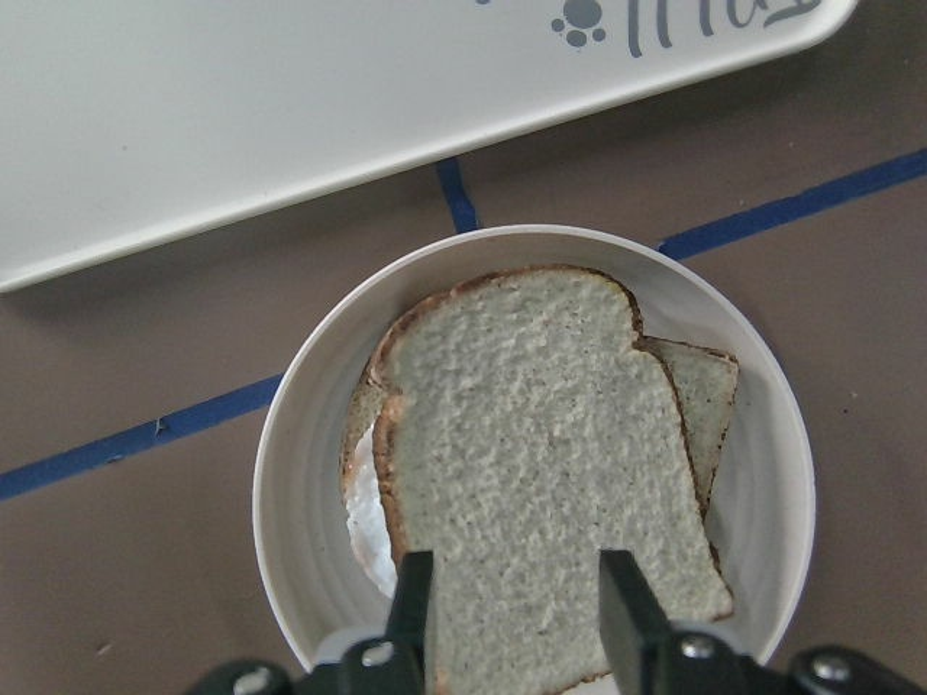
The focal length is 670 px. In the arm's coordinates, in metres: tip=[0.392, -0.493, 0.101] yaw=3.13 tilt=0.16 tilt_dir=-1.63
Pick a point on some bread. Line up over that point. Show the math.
Bread: pixel (529, 442)
Spot straight below the gripper: (502, 534)
Offset right in the image ~ 0.010 m
Offset up in the image ~ 0.030 m
Image right, in the arm's axes = (cos(yaw), sin(yaw)) = (cos(3.13), sin(3.13)) = (-1.000, 0.012)
Image up, in the arm's axes = (-sin(yaw), cos(yaw)) = (-0.012, -1.000)
Move = offset right * image right + offset up * image up = 0.010 * (-1.000, 0.012) + 0.030 * (-0.012, -1.000) = (-0.010, -0.030) m
New position = tip + move = (0.392, -0.493) + (-0.010, -0.030) = (0.382, -0.523) m
Distance to move = sqrt((-0.010)**2 + (-0.030)**2) = 0.032 m
Lined up before the move (within 0.02 m)? 0.032 >= 0.02, so no
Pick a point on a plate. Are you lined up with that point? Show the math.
Plate: pixel (761, 514)
Spot straight below the gripper: (502, 534)
Offset right in the image ~ 0.098 m
Offset up in the image ~ -0.002 m
Image right, in the arm's axes = (cos(yaw), sin(yaw)) = (cos(3.13), sin(3.13)) = (-1.000, 0.012)
Image up, in the arm's axes = (-sin(yaw), cos(yaw)) = (-0.012, -1.000)
Move = offset right * image right + offset up * image up = 0.098 * (-1.000, 0.012) + (-0.002) * (-0.012, -1.000) = (-0.098, 0.003) m
New position = tip + move = (0.392, -0.493) + (-0.098, 0.003) = (0.294, -0.490) m
Distance to move = sqrt((-0.098)**2 + 0.003**2) = 0.098 m
Lined up (within 0.02 m)? 0.098 >= 0.02, so no
